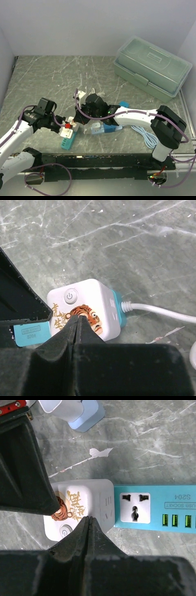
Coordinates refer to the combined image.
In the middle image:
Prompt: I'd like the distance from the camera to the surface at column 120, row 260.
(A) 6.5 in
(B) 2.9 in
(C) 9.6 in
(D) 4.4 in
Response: C

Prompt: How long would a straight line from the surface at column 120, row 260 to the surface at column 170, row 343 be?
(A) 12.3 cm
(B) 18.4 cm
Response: A

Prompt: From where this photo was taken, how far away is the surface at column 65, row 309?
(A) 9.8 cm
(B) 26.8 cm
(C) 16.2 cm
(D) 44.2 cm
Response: C

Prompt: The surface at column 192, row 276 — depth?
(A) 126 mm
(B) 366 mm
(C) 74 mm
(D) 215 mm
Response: D

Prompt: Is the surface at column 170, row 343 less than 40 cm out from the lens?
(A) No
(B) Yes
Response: B

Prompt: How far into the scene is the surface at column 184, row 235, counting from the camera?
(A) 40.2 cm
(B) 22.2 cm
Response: B

